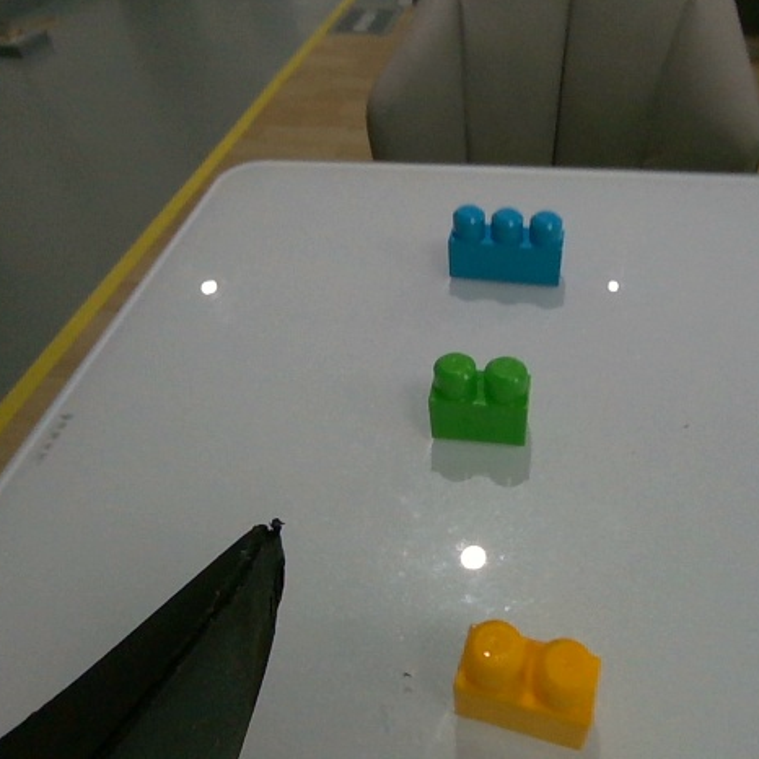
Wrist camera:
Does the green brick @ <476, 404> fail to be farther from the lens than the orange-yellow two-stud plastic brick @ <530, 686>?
no

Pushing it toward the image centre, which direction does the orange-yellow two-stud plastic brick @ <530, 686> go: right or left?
left

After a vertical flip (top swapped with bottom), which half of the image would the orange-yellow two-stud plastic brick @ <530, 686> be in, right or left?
right

